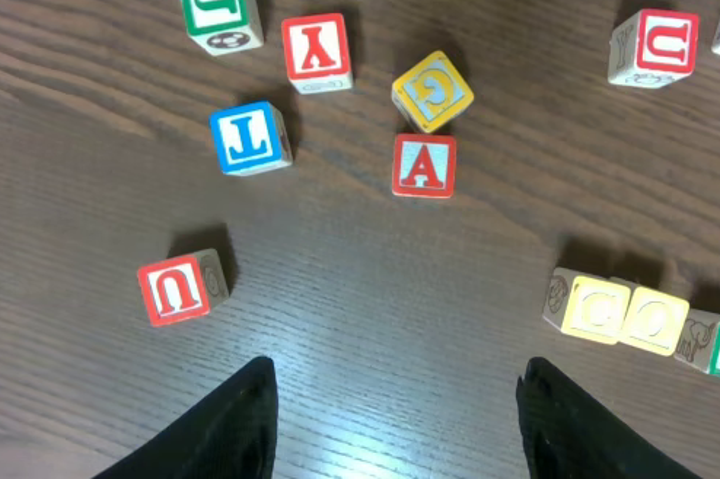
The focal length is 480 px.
If someone pokes the left side of the yellow-topped cube @ x=432, y=93 from the camera's perspective, does it slide farther or closer with respect to the red-lettered cube @ x=312, y=34?
Farther
If a tool sweeps the red-lettered cube @ x=312, y=34 leftward in the camera image, does the red-lettered cube @ x=312, y=34 get closer to the yellow-topped cube @ x=432, y=93?
No
